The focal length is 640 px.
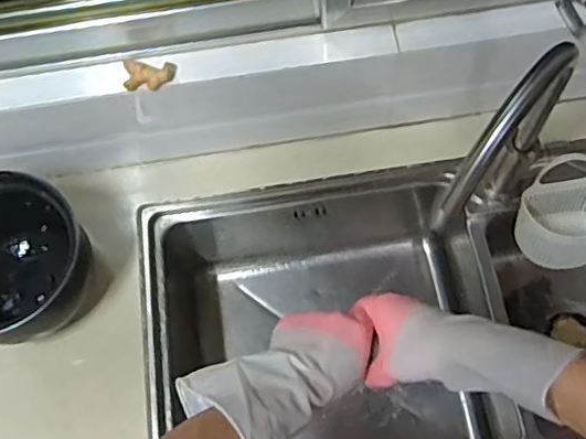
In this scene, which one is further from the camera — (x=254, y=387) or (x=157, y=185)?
(x=157, y=185)

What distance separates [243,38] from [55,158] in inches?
13.05

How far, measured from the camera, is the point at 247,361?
561 millimetres

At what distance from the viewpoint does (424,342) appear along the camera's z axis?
57.5 centimetres

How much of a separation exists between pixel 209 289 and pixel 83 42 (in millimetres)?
438

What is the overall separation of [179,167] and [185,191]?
0.124 feet

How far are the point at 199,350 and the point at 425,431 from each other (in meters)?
0.377

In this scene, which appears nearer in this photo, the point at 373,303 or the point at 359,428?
the point at 373,303

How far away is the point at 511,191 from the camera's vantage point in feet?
2.983

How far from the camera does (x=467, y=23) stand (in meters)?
0.838

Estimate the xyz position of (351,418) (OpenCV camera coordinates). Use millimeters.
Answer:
(92, 312, 990)

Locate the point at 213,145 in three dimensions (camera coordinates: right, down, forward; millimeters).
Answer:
(-120, -112, 982)

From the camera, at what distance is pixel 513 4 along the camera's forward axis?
2.739ft

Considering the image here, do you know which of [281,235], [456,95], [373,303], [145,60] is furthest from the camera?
[281,235]

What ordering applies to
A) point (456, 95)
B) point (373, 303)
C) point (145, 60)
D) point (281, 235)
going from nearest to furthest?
point (373, 303) < point (145, 60) < point (456, 95) < point (281, 235)

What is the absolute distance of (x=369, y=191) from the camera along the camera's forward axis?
37.18 inches

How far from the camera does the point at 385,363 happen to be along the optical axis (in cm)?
59.6

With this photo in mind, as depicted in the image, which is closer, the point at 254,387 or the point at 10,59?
the point at 254,387

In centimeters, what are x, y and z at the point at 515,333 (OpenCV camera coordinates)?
(18.8, 9.7, 53.3)

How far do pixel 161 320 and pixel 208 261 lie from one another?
22.2cm

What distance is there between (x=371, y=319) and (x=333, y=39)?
397 millimetres

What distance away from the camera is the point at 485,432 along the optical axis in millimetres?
926

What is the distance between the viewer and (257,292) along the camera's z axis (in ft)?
3.570
